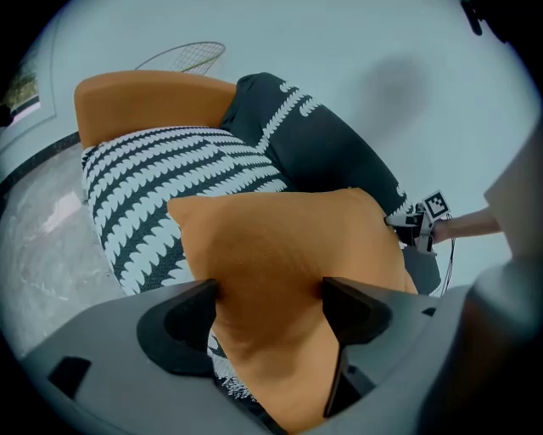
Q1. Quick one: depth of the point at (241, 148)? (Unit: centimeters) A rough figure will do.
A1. 44 cm

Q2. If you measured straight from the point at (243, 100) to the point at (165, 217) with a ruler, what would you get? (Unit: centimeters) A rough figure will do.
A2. 54 cm

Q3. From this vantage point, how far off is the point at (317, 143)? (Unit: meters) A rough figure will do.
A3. 0.42 m

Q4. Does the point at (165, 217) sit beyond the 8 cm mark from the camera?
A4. yes

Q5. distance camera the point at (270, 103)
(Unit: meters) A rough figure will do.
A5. 0.41 m

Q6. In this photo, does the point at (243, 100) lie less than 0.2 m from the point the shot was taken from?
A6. no

